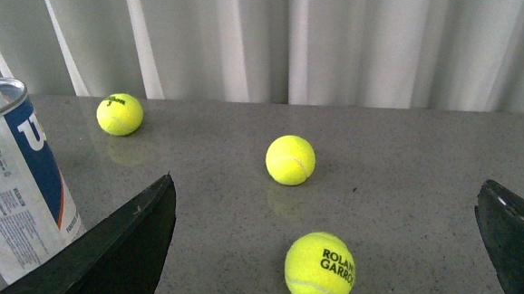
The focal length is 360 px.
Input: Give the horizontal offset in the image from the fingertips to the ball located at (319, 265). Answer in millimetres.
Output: 18 millimetres right.
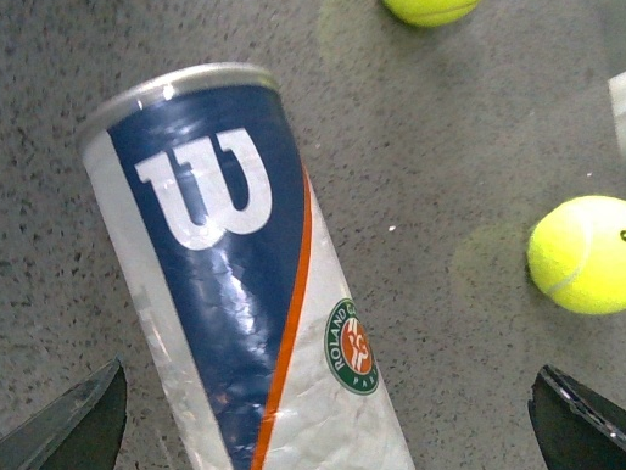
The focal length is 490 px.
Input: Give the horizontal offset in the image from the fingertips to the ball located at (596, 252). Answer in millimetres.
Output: 162 millimetres right.
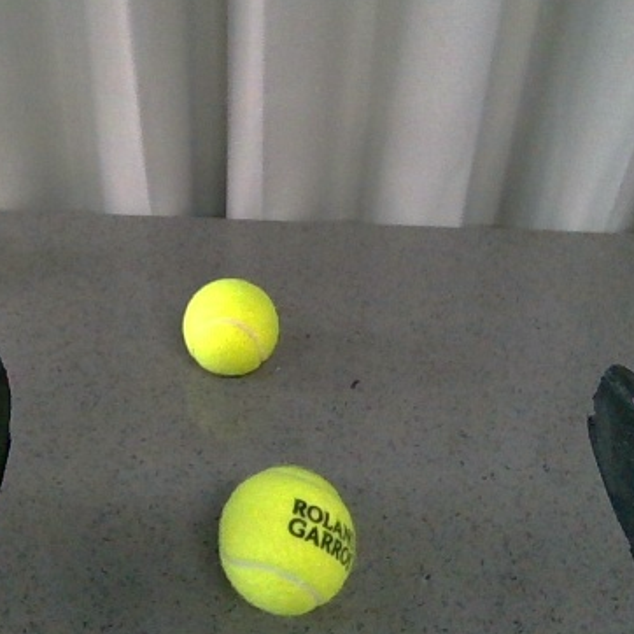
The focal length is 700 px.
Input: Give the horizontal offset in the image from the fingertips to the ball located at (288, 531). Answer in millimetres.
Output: 18 millimetres right.
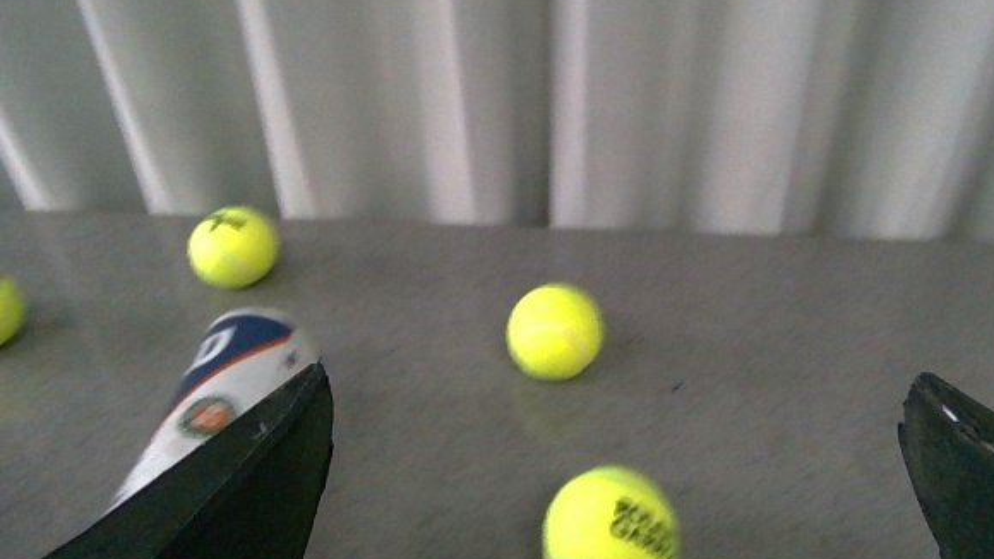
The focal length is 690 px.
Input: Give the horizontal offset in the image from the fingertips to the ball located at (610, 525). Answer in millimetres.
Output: 21 millimetres right.
